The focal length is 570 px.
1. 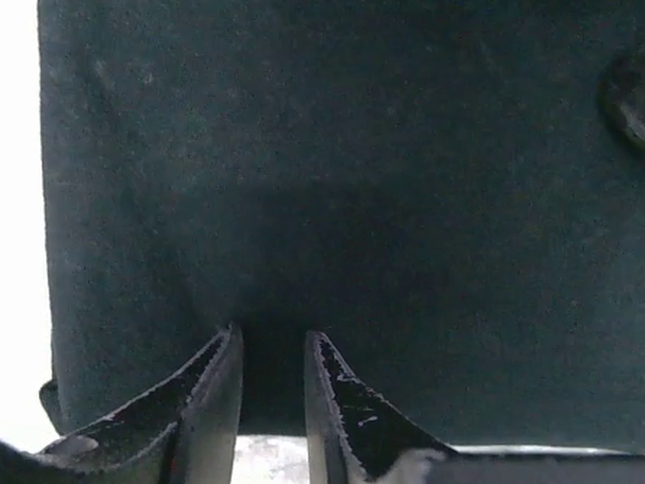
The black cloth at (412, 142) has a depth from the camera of 5.2 inches.
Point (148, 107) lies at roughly 4.5 inches from the camera.
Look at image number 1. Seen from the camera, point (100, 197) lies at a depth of 4.7 inches.
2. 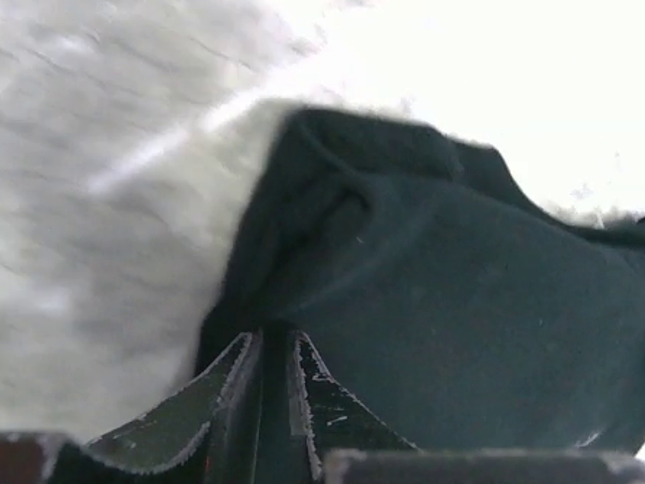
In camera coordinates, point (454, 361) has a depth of 7.4 inches.
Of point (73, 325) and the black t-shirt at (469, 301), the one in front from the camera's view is point (73, 325).
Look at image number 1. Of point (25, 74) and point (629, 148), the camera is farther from point (629, 148).
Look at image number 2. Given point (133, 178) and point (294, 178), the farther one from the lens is point (294, 178).
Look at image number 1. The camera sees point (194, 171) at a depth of 4.8 inches.
